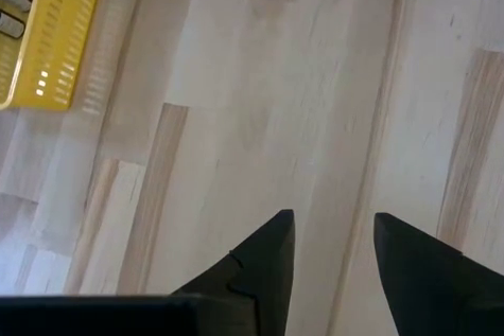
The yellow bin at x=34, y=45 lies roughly ten inches from the fingertips.
